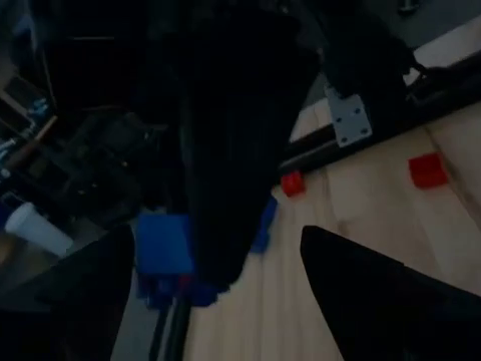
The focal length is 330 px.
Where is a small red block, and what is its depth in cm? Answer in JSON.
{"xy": [429, 175], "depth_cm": 37.5}
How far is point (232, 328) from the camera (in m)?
0.447
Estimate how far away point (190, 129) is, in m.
0.107
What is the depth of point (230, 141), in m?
0.109
